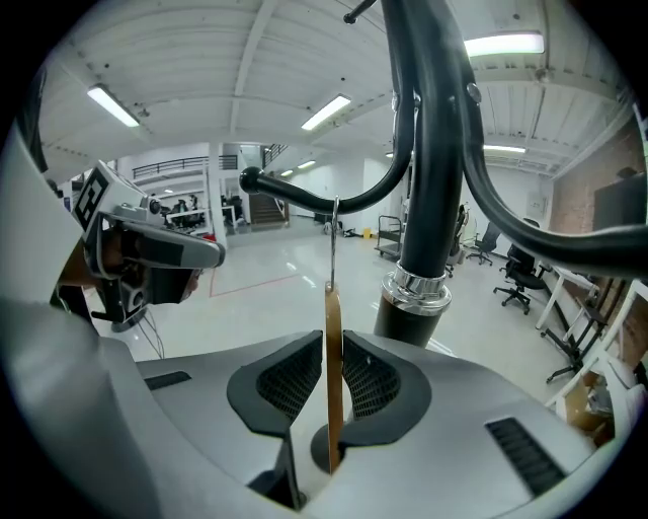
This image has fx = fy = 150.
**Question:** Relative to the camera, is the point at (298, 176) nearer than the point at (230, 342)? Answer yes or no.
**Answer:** No

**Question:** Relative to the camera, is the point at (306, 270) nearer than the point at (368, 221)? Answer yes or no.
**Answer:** Yes

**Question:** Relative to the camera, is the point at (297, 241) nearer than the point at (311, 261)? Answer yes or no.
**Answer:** No

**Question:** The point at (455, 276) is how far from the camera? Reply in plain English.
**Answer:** Approximately 2.20m.

